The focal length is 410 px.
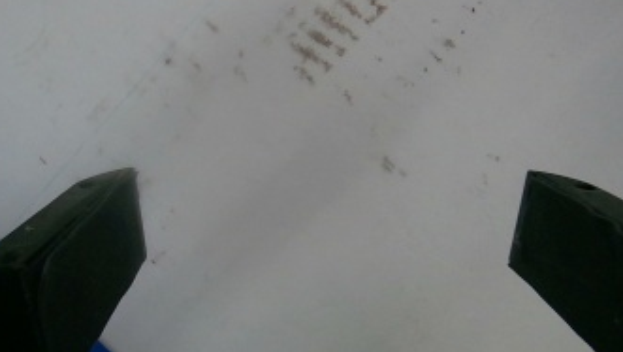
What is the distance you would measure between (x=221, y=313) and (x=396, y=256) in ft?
0.34

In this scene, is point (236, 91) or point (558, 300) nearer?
point (558, 300)

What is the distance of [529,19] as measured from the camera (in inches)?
9.07

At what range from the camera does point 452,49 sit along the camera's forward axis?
0.23 meters

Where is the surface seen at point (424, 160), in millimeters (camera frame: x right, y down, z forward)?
(63, -8, 232)

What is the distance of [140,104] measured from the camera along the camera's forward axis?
22.8 centimetres

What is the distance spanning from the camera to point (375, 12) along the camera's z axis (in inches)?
9.01

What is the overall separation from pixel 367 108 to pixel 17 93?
20.4 centimetres

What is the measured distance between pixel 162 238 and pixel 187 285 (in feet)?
0.10

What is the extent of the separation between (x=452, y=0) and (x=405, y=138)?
80mm

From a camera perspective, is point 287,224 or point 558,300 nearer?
point 558,300

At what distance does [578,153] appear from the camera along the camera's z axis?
23.4 cm

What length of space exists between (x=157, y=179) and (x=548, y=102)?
0.22m

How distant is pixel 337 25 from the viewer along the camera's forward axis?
22.9 cm

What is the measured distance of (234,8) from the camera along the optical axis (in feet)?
0.75

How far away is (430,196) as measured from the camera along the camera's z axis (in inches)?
9.18

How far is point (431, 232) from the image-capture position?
9.21 inches

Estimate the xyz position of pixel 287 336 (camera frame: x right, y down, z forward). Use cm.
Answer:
(-1.4, 9.2, 23.4)

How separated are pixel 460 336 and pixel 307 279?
0.09m

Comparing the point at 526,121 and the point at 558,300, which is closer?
the point at 558,300

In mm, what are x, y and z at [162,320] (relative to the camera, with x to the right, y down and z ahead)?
(-86, 84, 232)
